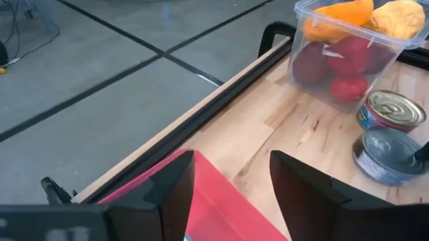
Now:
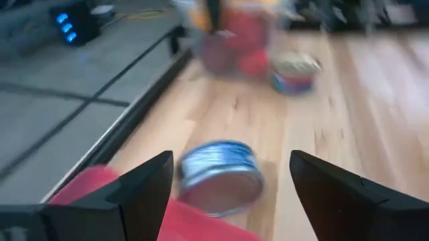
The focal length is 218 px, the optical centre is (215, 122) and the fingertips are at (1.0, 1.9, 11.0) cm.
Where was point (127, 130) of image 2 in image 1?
[210, 114]
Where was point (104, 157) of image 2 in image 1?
[187, 133]
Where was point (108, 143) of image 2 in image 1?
[193, 123]
